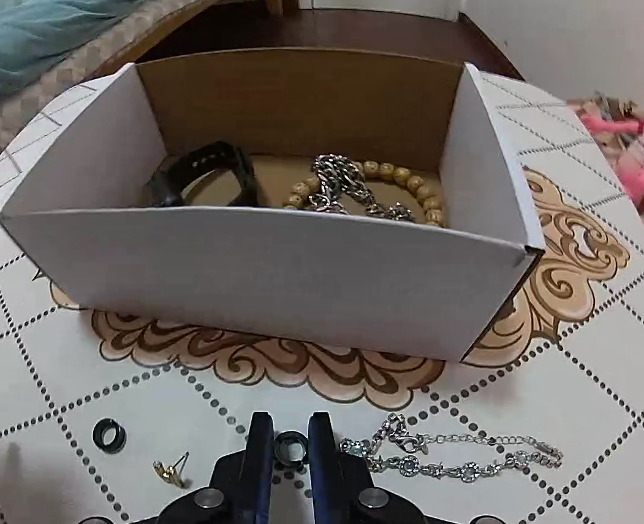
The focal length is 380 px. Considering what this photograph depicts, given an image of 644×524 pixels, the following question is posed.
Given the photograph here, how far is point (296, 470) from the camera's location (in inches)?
4.57

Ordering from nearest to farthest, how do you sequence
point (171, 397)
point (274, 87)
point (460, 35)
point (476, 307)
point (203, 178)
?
point (476, 307), point (171, 397), point (274, 87), point (203, 178), point (460, 35)

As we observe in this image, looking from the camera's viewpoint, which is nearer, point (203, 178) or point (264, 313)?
point (264, 313)

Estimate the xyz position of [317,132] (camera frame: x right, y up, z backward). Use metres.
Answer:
(-0.001, 0.072, -0.201)

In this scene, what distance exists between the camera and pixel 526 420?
0.410 feet

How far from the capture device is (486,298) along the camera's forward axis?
0.104 m

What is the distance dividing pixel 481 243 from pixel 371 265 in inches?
1.20

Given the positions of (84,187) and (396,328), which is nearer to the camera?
(396,328)

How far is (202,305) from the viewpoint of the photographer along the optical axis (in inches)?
5.32

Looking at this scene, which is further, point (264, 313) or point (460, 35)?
point (460, 35)

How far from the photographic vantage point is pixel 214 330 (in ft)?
0.494

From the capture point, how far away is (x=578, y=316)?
0.507ft

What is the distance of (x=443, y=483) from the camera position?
11.2 cm

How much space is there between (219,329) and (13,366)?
11.5 centimetres

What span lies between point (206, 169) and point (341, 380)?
139 millimetres

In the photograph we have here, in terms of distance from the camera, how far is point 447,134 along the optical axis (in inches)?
7.42

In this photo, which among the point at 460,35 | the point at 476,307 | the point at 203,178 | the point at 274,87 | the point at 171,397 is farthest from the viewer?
the point at 460,35

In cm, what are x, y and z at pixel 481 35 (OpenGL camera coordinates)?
(84.4, 122.5, -160.6)

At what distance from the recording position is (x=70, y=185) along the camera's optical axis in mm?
142

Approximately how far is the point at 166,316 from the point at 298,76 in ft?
0.436

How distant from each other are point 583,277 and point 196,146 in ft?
0.765

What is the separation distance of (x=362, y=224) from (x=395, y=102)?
12.0cm

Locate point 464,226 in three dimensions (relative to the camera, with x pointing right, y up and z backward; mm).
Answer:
(60, 16, -152)
